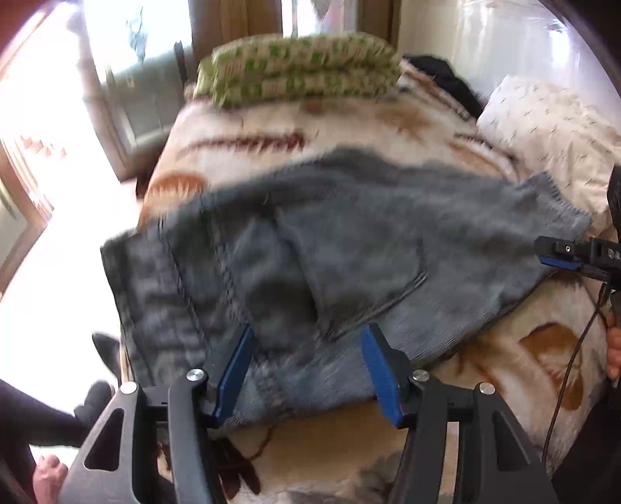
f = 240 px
the spot at pixel (110, 353) vs the spot at pixel (290, 270) closest ... The spot at pixel (290, 270).
range to the spot at pixel (322, 61) ... 35 cm.
extra camera distance the spot at pixel (286, 70) compared to the spot at pixel (431, 158) ... 5 cm.
real distance the spot at pixel (161, 277) to the spot at pixel (431, 158) ... 38 cm.
farther item, the spot at pixel (323, 369) vs the spot at pixel (161, 277) ... The spot at pixel (161, 277).
true distance the spot at pixel (286, 70) to the spot at pixel (290, 270) ... 44 cm.
distance the spot at pixel (322, 61) to the spot at pixel (110, 353) ... 78 cm.
